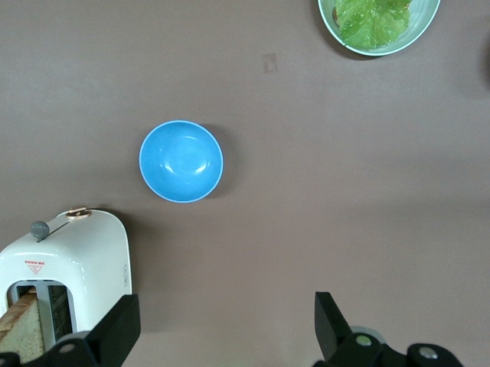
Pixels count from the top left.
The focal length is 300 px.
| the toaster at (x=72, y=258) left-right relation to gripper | left |
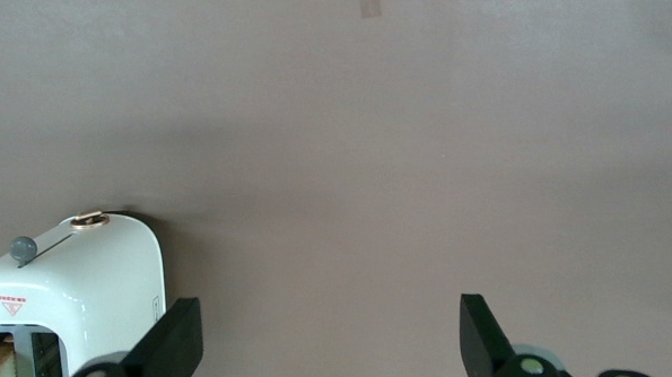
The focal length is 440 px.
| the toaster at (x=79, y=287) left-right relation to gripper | left |
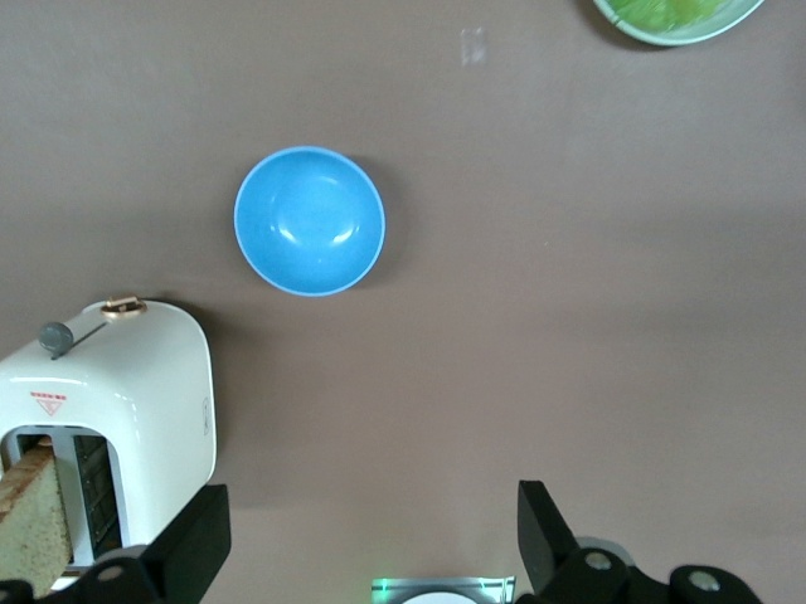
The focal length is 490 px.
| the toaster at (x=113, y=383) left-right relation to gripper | left |
